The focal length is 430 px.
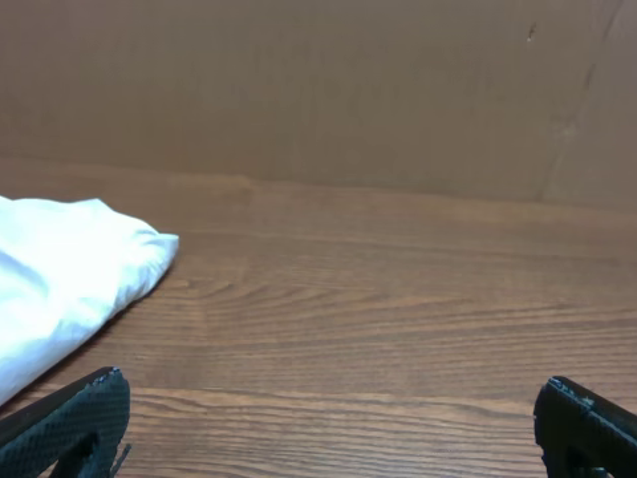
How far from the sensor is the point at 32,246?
13.20 inches

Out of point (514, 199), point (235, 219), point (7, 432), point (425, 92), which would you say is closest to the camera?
point (7, 432)

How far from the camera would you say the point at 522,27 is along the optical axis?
1.675 feet

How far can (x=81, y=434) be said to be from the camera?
0.08 metres

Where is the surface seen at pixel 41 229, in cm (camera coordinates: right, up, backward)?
(-22.5, 0.8, -35.8)

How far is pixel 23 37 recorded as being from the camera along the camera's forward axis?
511mm

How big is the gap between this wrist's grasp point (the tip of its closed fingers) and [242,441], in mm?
197

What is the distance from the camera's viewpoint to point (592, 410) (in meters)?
0.07

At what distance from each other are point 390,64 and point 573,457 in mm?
521

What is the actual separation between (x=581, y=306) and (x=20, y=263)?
0.49 metres

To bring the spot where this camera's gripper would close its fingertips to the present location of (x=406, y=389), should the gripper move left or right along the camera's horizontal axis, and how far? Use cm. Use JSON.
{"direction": "right", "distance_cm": 6.1}

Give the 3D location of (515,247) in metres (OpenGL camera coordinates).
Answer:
(0.238, -0.010, -0.510)

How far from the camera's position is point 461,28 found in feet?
1.67

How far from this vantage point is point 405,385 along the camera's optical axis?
0.31m

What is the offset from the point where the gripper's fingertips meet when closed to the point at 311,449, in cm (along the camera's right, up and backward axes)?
(-0.7, -9.5, -16.8)

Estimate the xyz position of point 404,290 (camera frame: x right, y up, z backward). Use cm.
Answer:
(8.3, -4.9, -41.4)

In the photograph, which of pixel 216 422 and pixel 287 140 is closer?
pixel 216 422

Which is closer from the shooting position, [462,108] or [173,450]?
[173,450]

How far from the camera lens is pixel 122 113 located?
1.841ft

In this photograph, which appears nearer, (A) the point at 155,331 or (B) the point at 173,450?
(B) the point at 173,450

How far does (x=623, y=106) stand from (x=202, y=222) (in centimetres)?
57.4

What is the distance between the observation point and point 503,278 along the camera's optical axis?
44.9 cm

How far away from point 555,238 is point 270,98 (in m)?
0.41

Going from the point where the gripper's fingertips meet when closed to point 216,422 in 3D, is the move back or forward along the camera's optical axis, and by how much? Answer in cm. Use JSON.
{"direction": "forward", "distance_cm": 17.8}

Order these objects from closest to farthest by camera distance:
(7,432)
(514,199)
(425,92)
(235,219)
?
(7,432) → (235,219) → (425,92) → (514,199)

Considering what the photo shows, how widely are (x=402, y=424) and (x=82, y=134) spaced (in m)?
0.54

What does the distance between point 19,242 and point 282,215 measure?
0.863 feet
